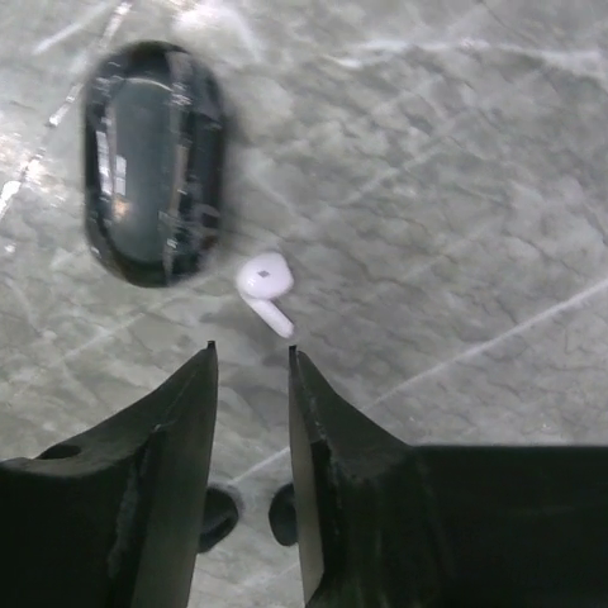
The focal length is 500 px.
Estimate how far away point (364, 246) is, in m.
0.168
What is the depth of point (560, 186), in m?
0.165
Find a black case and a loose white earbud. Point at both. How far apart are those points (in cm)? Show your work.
Black case: at (155, 179), depth ≈ 13.1 cm
Loose white earbud: at (265, 283), depth ≈ 16.8 cm
Gap across the image ≈ 3.9 cm
Depth gap = 16.8 − 13.1 = 3.7 cm
Distance = √(gap across the image² + depth gap²) = √(3.9² + 3.7²) = 5.4 cm
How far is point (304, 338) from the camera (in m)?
0.178
